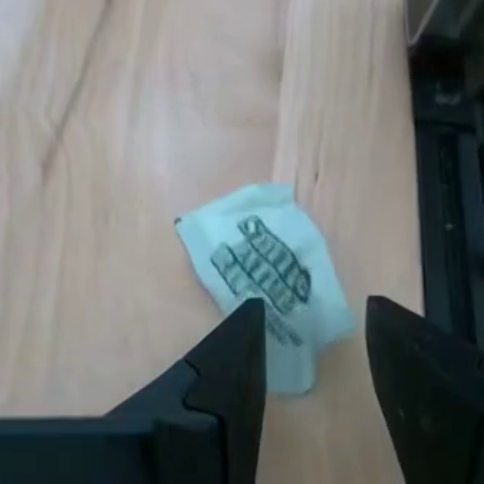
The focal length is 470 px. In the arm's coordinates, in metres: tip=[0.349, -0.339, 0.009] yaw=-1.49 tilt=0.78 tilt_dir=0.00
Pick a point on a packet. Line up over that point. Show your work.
Packet: pixel (273, 286)
Spot straight below the gripper: (309, 315)
Offset right in the image ≈ -0.008 m
Offset up in the image ≈ 0.008 m
Image right, in the arm's axes = (cos(yaw), sin(yaw)) = (cos(-1.49), sin(-1.49)) = (0.081, -0.997)
Image up, in the arm's axes = (-sin(yaw), cos(yaw)) = (0.997, 0.081)
Move = offset right × image right + offset up × image up = -0.008 × (0.081, -0.997) + 0.008 × (0.997, 0.081) = (0.007, 0.009) m
New position = tip + move = (0.349, -0.339) + (0.007, 0.009) = (0.356, -0.330) m
Distance to move = √(0.007² + 0.009²) = 0.011 m
Lined up to begin with (within 0.02 m)? 0.011 < 0.02, so yes
